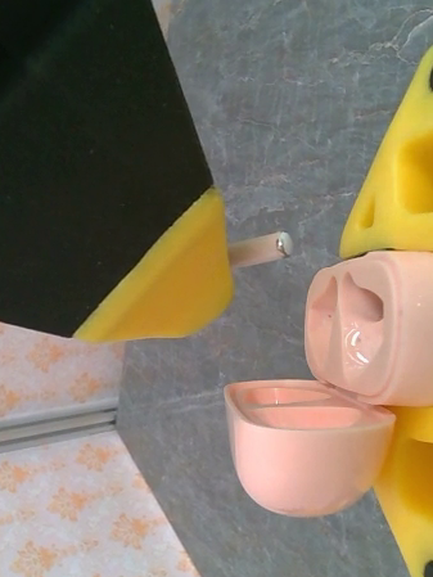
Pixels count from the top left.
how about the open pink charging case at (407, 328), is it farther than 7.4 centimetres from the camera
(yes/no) no
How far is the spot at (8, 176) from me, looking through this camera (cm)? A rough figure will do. 7
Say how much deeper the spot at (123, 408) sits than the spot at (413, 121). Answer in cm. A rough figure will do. 65
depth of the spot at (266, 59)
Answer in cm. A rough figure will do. 41
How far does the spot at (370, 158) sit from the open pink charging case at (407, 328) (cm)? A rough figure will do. 30
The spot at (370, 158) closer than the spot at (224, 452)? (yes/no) yes
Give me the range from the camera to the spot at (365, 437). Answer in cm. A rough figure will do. 6
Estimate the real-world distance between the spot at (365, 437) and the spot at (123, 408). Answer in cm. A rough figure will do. 69
